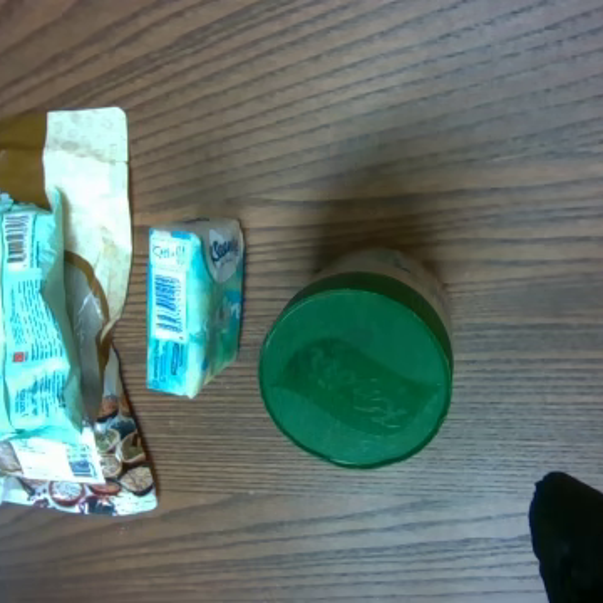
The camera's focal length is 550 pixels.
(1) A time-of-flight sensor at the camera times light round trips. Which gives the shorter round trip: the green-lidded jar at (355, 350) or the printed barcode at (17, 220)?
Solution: the green-lidded jar
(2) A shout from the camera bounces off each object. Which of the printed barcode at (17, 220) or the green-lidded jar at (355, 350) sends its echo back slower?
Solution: the printed barcode
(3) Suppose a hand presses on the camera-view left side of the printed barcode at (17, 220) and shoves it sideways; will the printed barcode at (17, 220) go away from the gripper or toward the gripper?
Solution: toward the gripper
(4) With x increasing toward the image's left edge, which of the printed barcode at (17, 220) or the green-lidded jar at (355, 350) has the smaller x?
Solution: the green-lidded jar
